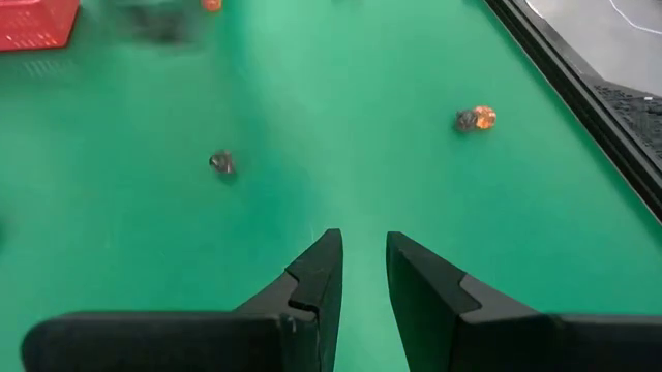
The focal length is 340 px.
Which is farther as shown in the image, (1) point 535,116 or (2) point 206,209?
(1) point 535,116

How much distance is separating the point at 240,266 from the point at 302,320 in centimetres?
21.6

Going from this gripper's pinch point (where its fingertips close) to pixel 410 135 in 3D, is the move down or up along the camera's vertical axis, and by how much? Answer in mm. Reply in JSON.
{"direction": "up", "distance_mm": 69}

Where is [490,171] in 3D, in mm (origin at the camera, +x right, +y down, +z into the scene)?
(147, -15, 317)

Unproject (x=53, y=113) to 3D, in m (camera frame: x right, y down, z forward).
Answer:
(-0.275, -0.072, 0.324)

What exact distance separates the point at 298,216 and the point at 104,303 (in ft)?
0.499

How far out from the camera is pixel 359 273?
0.258 meters

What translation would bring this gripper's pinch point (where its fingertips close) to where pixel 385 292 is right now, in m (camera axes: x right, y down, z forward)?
(0.027, 0.061, 0.142)

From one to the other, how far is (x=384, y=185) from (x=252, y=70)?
0.197 metres

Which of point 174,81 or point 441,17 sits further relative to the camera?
point 441,17

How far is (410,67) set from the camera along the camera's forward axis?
1.275ft

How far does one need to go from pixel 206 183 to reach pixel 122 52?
0.696 feet

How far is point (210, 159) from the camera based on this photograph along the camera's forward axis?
289 mm

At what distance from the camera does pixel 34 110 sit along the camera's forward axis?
325 mm

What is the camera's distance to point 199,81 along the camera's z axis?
357 millimetres

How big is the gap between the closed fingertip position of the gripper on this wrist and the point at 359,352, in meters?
0.151

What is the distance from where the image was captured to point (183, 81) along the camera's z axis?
355 millimetres

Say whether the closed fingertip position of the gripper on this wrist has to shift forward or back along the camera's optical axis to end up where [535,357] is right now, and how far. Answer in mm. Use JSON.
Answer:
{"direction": "back", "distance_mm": 71}

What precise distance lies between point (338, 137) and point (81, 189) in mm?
229

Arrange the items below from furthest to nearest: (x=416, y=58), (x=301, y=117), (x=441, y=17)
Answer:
(x=441, y=17) → (x=416, y=58) → (x=301, y=117)

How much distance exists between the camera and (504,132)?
34.4 cm

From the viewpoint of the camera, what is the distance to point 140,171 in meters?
0.295

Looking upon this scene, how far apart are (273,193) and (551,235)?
0.240 meters

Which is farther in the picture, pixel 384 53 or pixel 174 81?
pixel 384 53

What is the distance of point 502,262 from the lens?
0.268 metres

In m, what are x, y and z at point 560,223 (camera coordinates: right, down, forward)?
(0.196, 0.032, 0.290)

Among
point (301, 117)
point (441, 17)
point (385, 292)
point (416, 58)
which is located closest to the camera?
point (385, 292)
